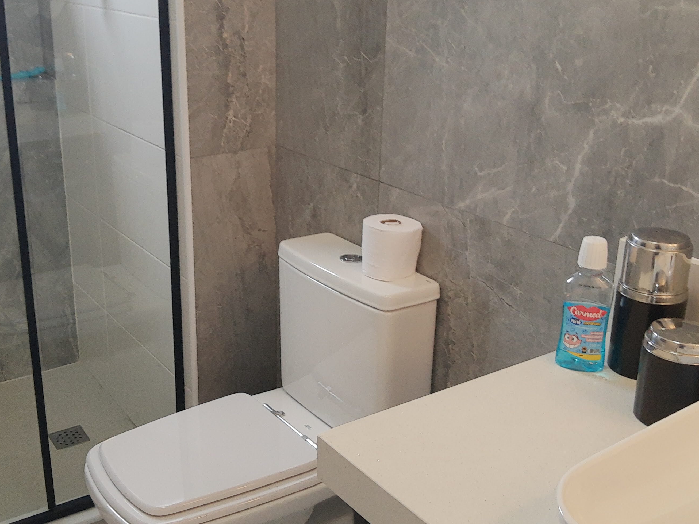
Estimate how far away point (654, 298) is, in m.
1.056
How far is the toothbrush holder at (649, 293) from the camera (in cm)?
109.9
